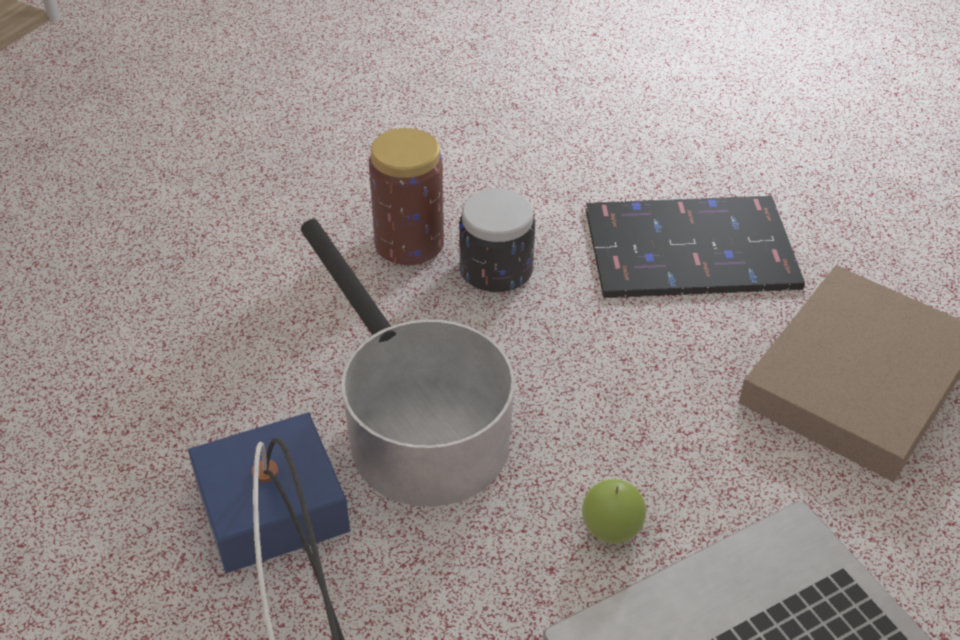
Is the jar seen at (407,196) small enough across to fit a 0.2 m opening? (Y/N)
Y.

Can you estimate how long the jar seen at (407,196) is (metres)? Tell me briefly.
Around 0.16 m, longest side.

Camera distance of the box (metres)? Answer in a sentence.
The depth is 1.27 m.

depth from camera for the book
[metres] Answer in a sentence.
The depth is 1.45 m.

